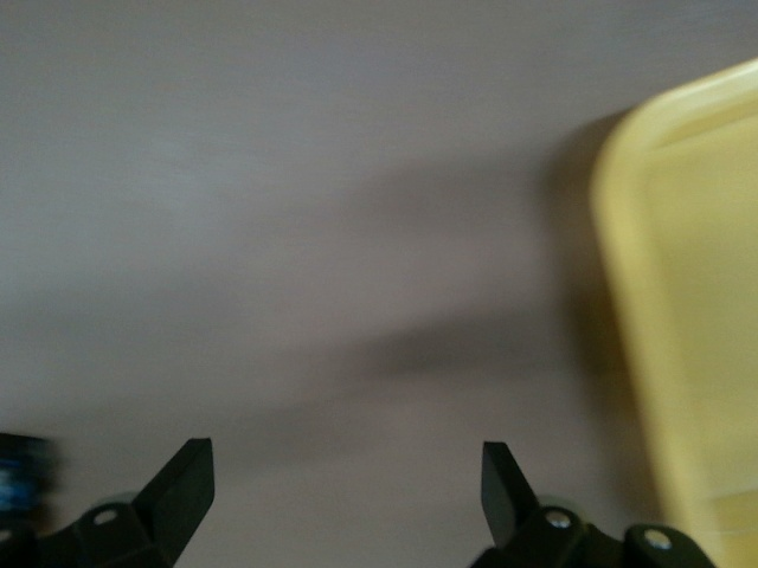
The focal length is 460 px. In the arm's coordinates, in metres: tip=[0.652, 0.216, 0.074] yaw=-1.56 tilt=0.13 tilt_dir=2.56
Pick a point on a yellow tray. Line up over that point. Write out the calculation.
Yellow tray: pixel (675, 178)
Spot straight below the gripper: (370, 365)
Offset right in the image ≈ 0.144 m
Offset up in the image ≈ 0.094 m
Image right, in the arm's axes = (cos(yaw), sin(yaw)) = (cos(-1.56), sin(-1.56)) = (0.011, -1.000)
Image up, in the arm's axes = (-sin(yaw), cos(yaw)) = (1.000, 0.011)
Move = offset right × image right + offset up × image up = 0.144 × (0.011, -1.000) + 0.094 × (1.000, 0.011) = (0.096, -0.143) m
Target = tip + move = (0.652, 0.216) + (0.096, -0.143) = (0.748, 0.073) m
Distance to move = √(0.096² + (-0.143)²) = 0.172 m
Lined up before the move (within 0.02 m)? 0.172 ≥ 0.02, so no
